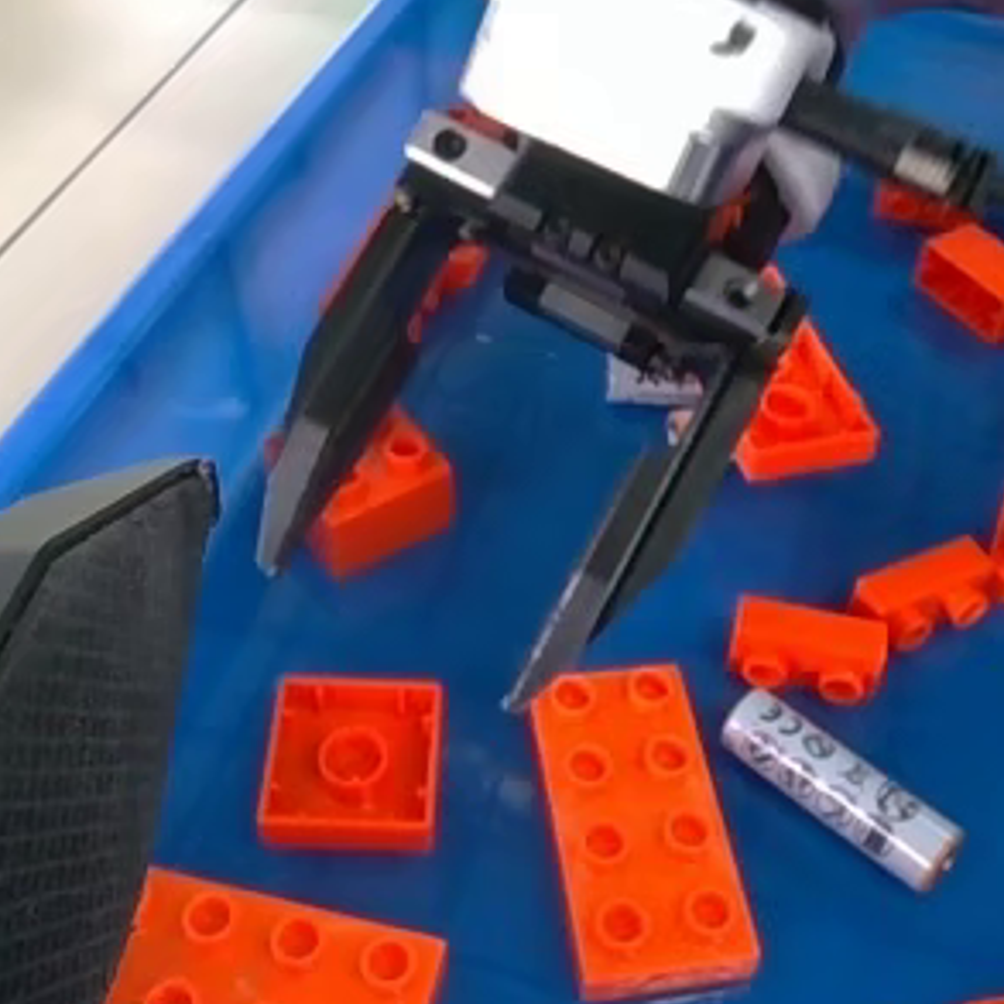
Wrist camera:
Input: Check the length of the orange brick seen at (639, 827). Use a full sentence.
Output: The object referred to as the orange brick seen at (639, 827) is roughly 0.058 meters long.
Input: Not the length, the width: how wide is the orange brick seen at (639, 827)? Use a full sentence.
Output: The real-world width of the orange brick seen at (639, 827) is close to 0.029 meters.
